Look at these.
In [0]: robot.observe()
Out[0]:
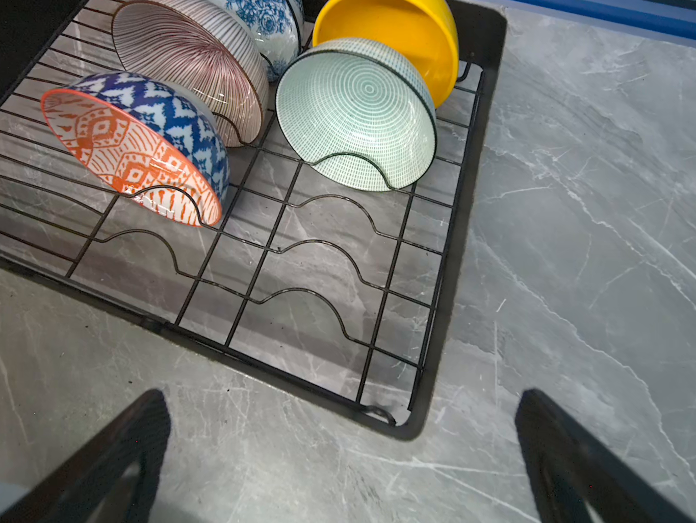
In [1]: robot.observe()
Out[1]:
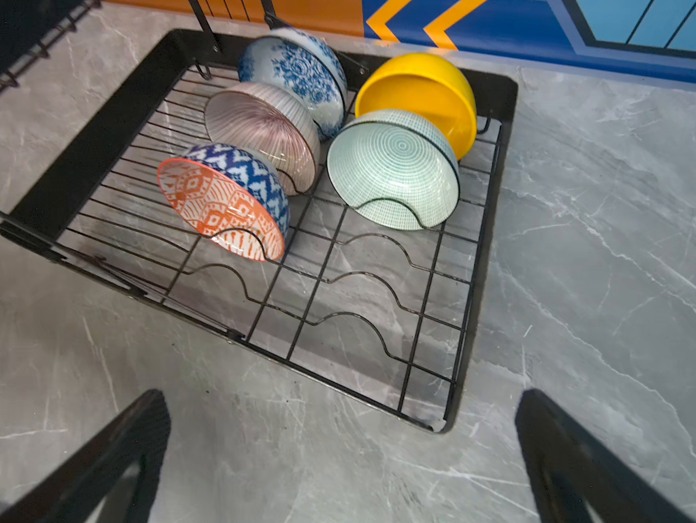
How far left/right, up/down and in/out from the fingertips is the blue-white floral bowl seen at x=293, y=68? 55 millimeters left, 48 millimeters up, 347 millimeters forward
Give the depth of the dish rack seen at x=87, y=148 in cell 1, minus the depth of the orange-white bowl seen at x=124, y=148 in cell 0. 111 millimeters
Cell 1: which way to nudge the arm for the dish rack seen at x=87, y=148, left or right left
